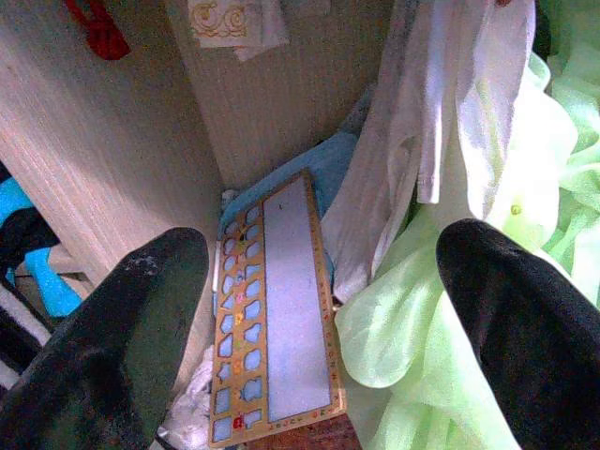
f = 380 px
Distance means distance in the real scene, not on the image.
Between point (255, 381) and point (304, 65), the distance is 44.4 cm.
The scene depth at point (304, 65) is 55.7 cm.
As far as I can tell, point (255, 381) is 48.5 cm from the camera.
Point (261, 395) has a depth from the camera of 46.8 cm.
